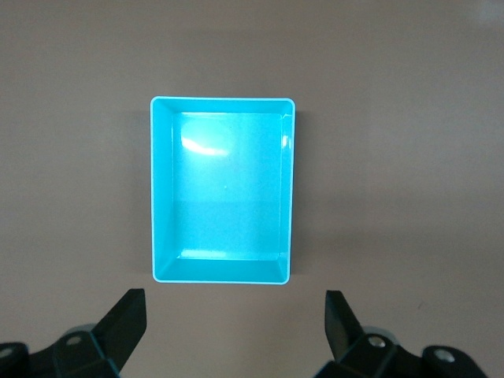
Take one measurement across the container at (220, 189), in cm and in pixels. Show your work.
True size ≈ 32.3 cm
Opposite edges: (220, 283), (223, 98)
Size in the image = √((223 − 220)² + (283 − 98)²) = 185 px
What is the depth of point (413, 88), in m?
0.603
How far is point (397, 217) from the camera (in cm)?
62.9
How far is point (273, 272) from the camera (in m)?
0.578
